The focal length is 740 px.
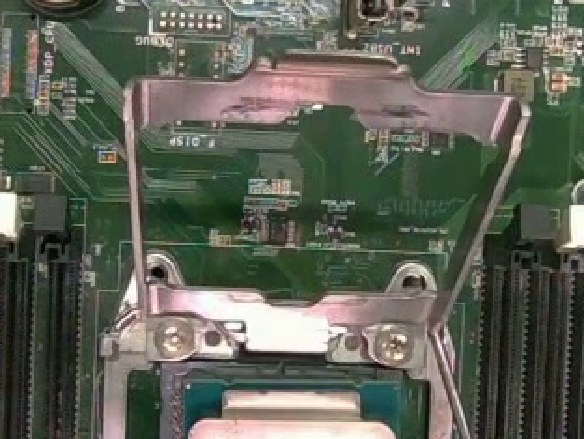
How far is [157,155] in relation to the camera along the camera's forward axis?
0.522 ft

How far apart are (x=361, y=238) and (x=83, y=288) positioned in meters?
0.062

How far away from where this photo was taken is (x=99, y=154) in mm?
158

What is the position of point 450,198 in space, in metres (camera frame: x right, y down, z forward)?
(0.035, -0.005, 0.166)

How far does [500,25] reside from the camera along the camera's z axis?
0.544 ft

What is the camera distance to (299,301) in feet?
0.524

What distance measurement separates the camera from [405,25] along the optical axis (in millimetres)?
164

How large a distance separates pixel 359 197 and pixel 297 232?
0.016m

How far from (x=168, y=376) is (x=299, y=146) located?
2.23 inches

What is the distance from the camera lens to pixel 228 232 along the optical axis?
0.161 metres

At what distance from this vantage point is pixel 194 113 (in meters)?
0.159

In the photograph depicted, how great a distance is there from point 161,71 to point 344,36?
0.134 feet

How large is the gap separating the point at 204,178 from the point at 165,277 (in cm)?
2.3

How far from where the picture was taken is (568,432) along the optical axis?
167mm

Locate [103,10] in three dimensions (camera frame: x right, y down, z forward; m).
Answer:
(-0.041, -0.045, 0.157)

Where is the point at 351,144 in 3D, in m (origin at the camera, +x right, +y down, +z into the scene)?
(0.013, -0.016, 0.163)

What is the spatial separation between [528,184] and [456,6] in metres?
0.042

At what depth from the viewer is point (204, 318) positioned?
15.6 cm
